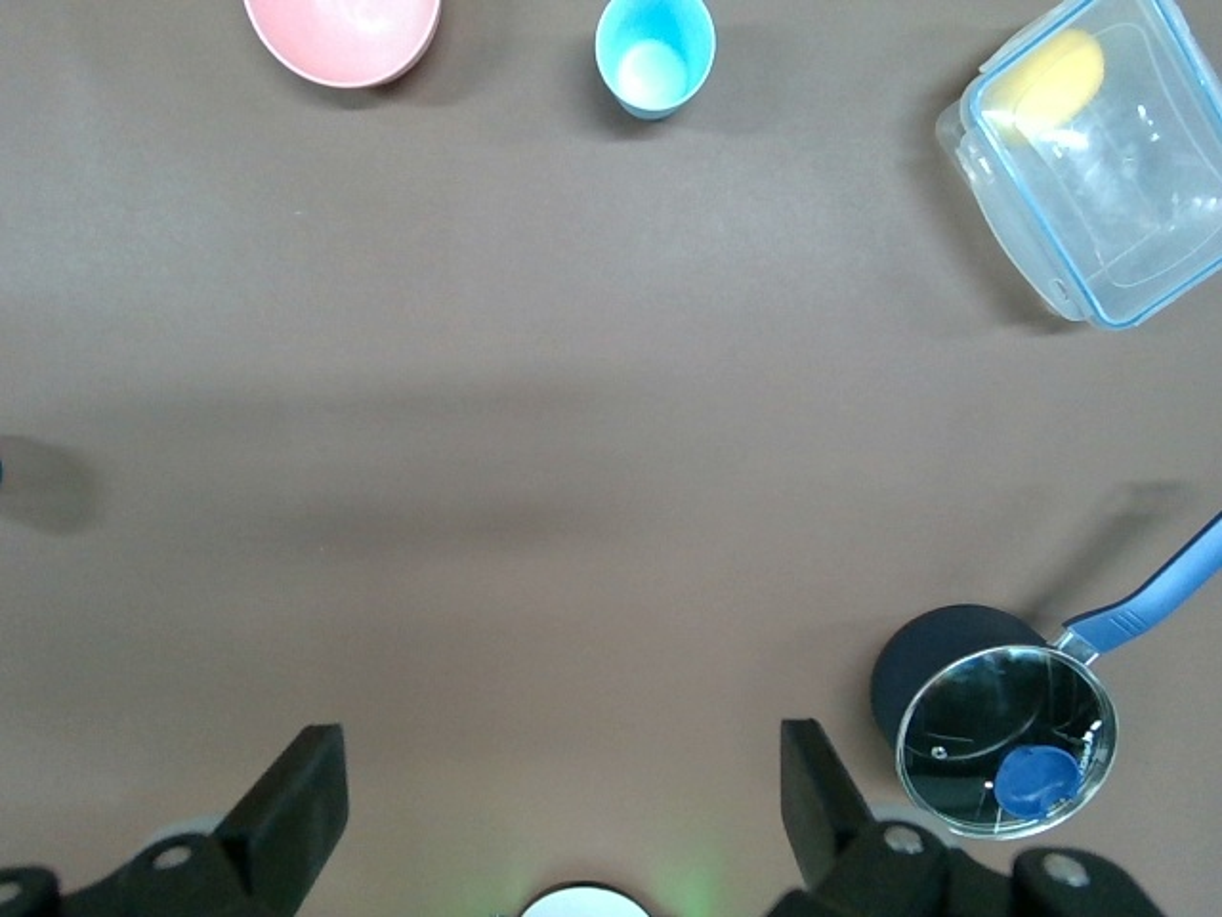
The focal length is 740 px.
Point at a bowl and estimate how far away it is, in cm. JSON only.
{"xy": [342, 33], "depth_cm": 53.8}
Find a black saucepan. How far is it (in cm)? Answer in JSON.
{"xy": [993, 723], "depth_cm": 59.7}
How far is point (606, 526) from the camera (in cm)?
62.8
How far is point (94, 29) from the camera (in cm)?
54.8
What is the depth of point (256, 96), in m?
0.556
